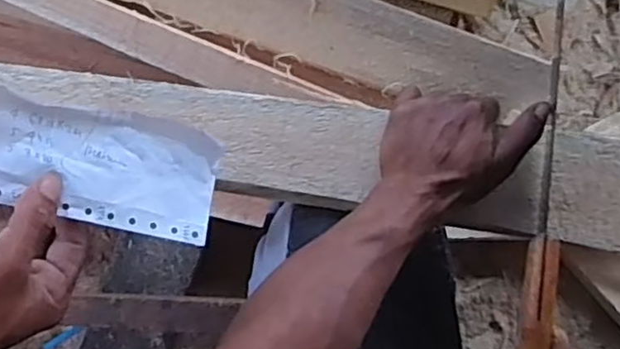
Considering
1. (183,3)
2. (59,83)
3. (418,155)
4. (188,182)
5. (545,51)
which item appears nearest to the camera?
(188,182)

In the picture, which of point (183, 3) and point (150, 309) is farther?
point (183, 3)

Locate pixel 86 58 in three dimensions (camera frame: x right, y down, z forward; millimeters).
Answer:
(-269, -140, 770)

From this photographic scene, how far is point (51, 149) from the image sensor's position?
1.169 feet

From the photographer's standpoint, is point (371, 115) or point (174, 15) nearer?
point (371, 115)

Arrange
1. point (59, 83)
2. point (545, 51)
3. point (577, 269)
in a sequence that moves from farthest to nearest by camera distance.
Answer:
point (545, 51), point (577, 269), point (59, 83)

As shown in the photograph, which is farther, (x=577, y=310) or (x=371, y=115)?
(x=577, y=310)

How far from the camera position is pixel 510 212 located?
566mm

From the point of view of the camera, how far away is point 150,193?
376 millimetres

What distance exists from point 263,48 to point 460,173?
0.317 meters

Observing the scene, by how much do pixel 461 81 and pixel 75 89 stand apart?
1.361ft

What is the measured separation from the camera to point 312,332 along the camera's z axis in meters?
0.413

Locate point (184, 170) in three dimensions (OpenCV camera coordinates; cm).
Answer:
(-7.5, -0.2, 38.8)

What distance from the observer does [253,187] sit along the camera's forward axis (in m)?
0.587

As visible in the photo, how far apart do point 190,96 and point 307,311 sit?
0.828ft

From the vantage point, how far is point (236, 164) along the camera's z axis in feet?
1.902

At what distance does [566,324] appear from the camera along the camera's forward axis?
83.2 centimetres

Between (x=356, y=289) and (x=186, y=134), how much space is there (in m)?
0.159

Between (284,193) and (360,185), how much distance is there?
6.7 cm

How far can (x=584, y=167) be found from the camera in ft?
1.849

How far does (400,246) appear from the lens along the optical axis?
0.492 m

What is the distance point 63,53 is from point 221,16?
20.3cm

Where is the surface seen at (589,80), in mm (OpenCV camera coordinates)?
(365, -124, 914)
